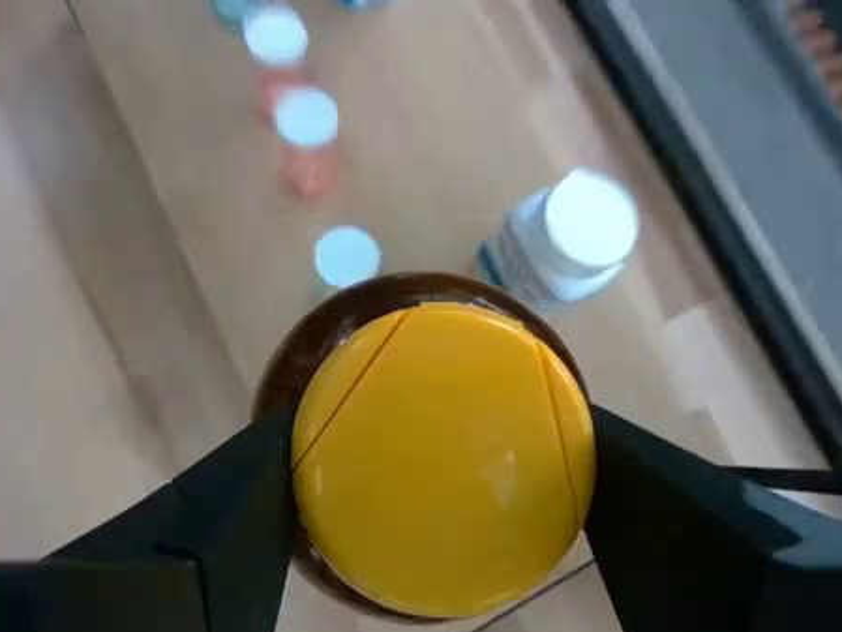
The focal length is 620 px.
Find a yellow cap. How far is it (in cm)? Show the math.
Position in the image: (445, 424)
Endpoints: (444, 304), (444, 616)
Size in the image = 616 - 304 = 312 px
True size ≈ 4.6 cm
Distance from the camera = focal length · true size / size in the image = 620 · 4.6 / 312 = 9.1 cm
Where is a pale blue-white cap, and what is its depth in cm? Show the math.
Position in the image: (345, 246)
Endpoints: (316, 266), (376, 244)
Size in the image = √((376 - 316)² + (266 - 244)²) = 64 px
True size ≈ 2.6 cm
Distance from the camera = focal length · true size / size in the image = 620 · 2.6 / 64 = 25.2 cm
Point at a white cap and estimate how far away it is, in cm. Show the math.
Position in the image: (274, 30)
Endpoints: (244, 36), (308, 36)
Size in the image = 308 - 244 = 64 px
True size ≈ 2.7 cm
Distance from the camera = focal length · true size / size in the image = 620 · 2.7 / 64 = 26.2 cm
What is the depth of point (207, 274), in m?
0.30
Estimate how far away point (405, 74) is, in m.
0.34
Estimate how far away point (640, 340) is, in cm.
32.8
